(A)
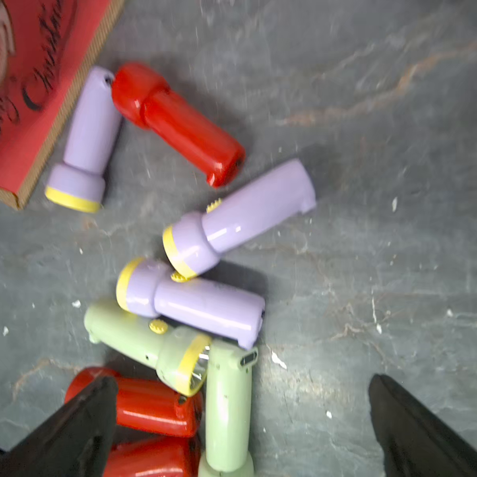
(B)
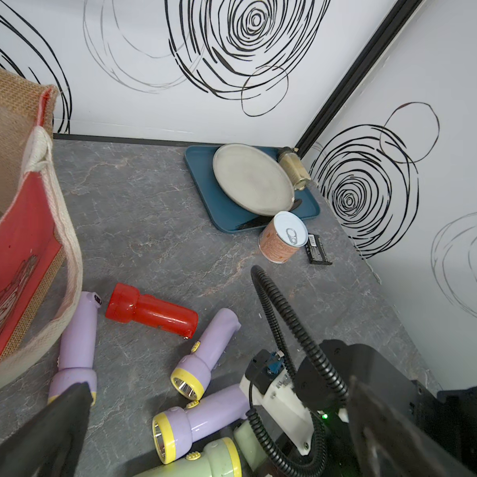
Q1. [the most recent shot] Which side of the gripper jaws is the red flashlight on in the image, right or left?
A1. left

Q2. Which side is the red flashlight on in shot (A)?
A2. left

